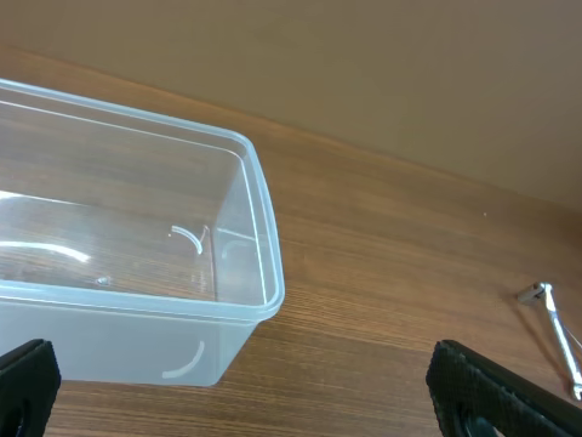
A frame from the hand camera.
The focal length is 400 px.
left or right to line up w/ the container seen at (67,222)?
left
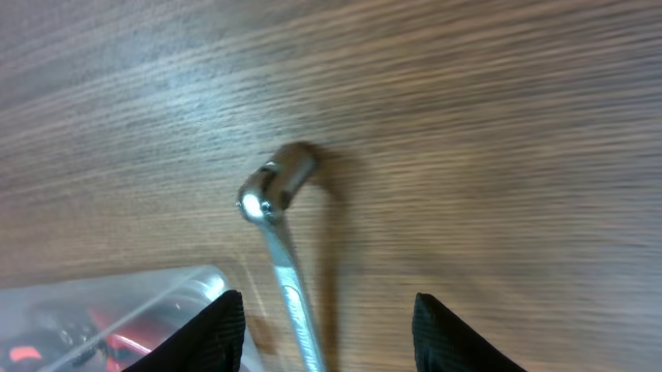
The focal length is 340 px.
left or right to line up w/ the wrench?
left
